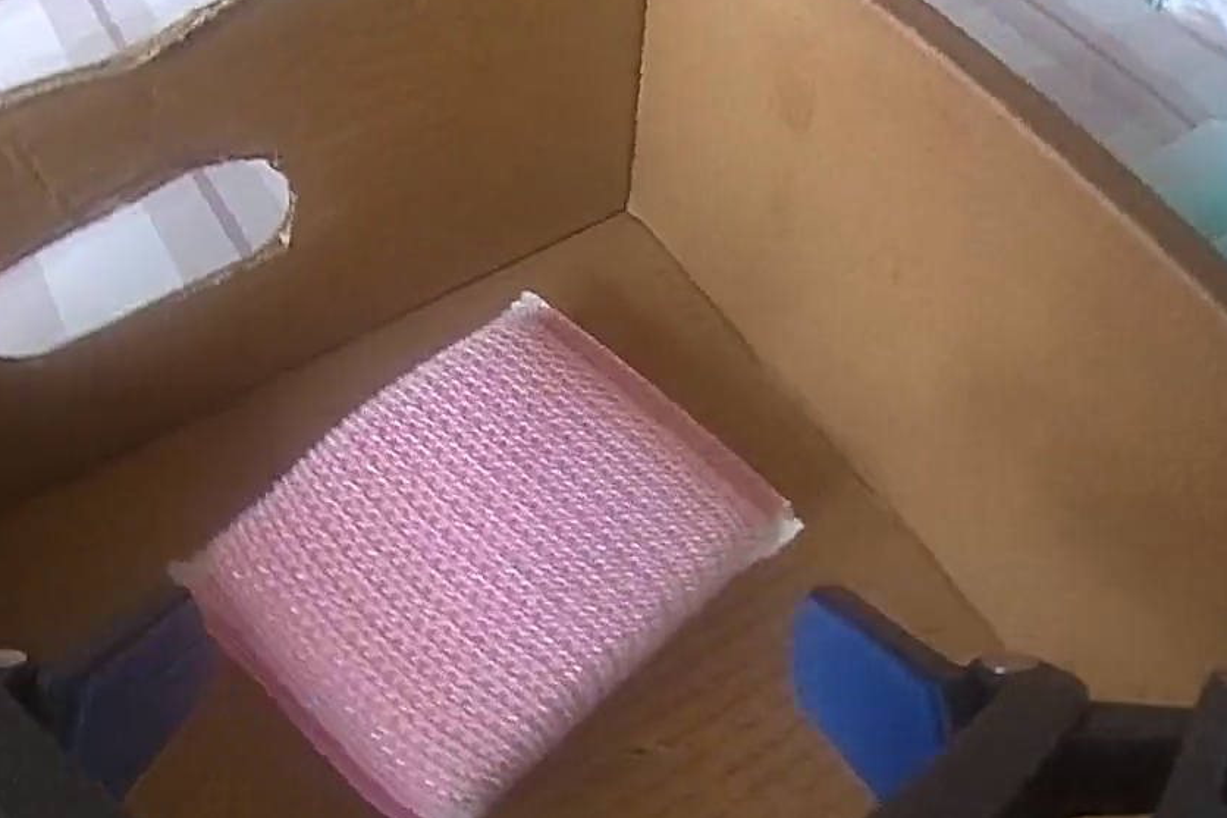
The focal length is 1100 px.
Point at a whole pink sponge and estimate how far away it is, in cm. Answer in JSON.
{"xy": [492, 566], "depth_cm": 22.8}
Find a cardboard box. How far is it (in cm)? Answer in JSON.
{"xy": [932, 168], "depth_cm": 19.1}
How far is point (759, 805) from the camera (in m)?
0.22
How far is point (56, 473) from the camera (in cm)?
26.5
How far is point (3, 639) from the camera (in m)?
0.25
